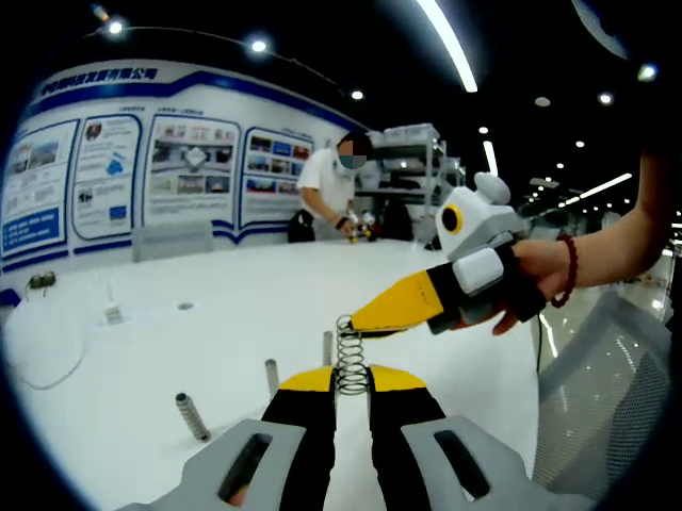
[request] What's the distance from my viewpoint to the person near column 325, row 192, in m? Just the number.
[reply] 1.481
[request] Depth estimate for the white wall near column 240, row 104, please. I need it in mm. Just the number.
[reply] 1777
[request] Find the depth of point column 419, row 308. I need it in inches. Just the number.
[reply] 4.6
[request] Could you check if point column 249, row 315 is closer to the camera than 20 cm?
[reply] Nope
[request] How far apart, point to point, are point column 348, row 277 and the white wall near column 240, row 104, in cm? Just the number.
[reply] 230.6
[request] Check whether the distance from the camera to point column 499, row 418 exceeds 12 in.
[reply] Nope
